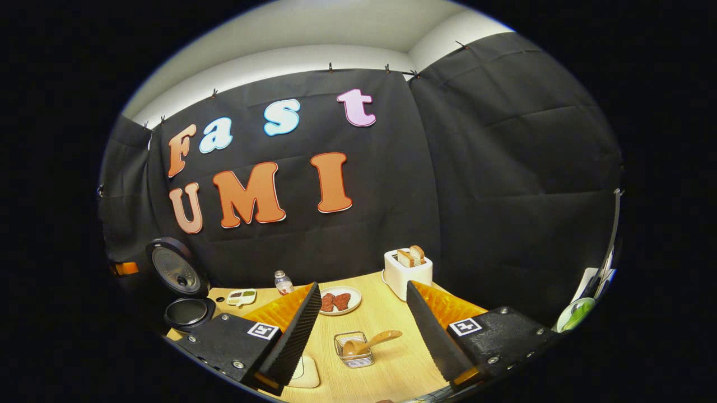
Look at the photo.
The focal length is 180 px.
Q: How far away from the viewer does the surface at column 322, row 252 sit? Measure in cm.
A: 84.6cm
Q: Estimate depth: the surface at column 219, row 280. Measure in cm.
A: 72.8cm
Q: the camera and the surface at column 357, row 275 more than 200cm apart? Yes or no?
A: no
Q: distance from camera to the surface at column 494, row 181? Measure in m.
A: 0.599m
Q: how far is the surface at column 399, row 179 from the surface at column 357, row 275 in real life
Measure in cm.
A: 61.2cm
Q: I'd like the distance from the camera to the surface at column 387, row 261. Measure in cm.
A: 63.6cm
